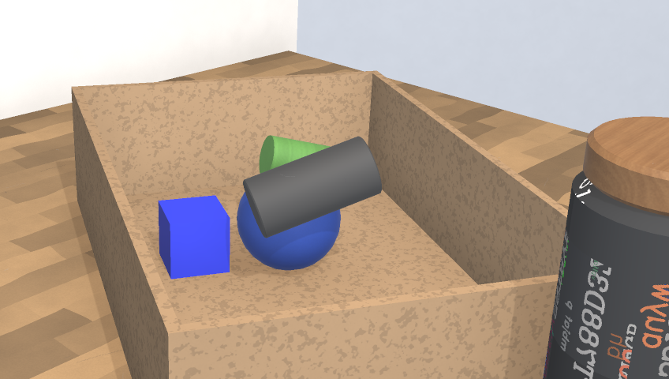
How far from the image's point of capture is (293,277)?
21.64 inches

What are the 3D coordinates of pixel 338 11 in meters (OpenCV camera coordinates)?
(0.013, -0.547, 3.097)

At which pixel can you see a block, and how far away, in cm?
(194,236), 53.6 cm

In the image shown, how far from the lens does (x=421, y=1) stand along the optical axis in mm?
3096

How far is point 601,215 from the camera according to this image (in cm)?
34.1

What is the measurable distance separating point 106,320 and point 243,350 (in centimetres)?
16.1

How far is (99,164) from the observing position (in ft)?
1.65

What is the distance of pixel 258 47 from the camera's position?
3.185 feet

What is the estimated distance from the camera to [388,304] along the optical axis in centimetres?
37.9

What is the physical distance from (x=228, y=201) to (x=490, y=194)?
186mm

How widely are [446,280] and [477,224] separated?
36 millimetres

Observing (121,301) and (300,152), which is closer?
(121,301)

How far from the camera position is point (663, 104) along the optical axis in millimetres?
3263

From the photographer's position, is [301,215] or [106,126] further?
[106,126]

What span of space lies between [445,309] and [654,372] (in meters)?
0.08

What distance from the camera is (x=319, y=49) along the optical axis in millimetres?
3140

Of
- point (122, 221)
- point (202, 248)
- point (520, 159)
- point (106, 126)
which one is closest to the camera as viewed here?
point (122, 221)

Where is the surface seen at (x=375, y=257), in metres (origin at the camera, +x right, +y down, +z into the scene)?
(0.023, 0.039, 0.578)
